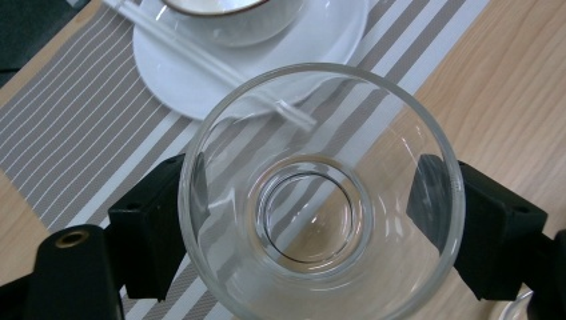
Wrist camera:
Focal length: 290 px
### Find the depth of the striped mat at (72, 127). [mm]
260

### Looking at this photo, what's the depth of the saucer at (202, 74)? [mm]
240

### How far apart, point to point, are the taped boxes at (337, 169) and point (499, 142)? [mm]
can't see any taped boxes

